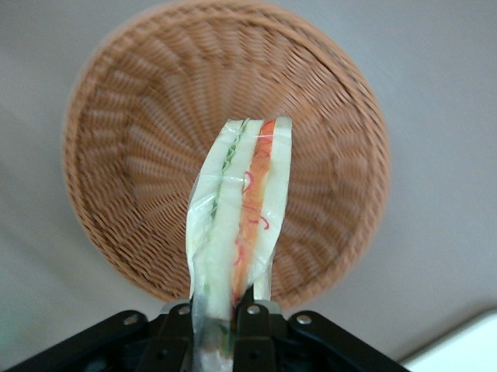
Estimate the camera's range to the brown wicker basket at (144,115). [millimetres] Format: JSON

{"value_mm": 300}

